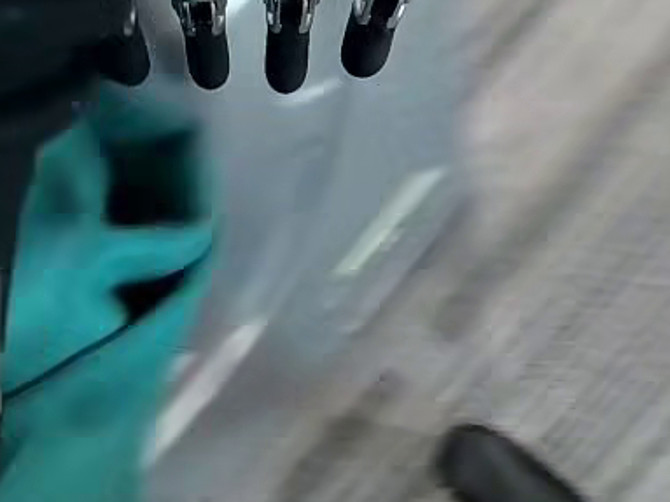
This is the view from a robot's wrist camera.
[request] Taking 0.03 m as the threshold, is pixel (119, 20) beyond it from the camera?
a: Yes b: No
[reply] a
[request] hey which is further back, pixel (20, 179) or pixel (383, 49)
a: pixel (383, 49) b: pixel (20, 179)
[reply] a
[request] From the camera's point of view, is pixel (35, 55) more than 0.1 m away?
a: No b: Yes
[reply] a
[request] What is the distance between the camera and pixel (355, 46)?
a: 0.633 m b: 0.147 m c: 0.305 m d: 0.071 m
[reply] b
[request] Estimate the camera's range to pixel (203, 49).
a: 0.063 m b: 0.133 m c: 0.280 m d: 0.593 m
[reply] b
[request] What's the distance to pixel (314, 0) from the camera position?
a: 0.094 m b: 0.193 m c: 0.135 m d: 0.276 m
[reply] c
[request] distance pixel (203, 49) and pixel (35, 55)
a: 0.088 m b: 0.020 m c: 0.054 m d: 0.033 m
[reply] a
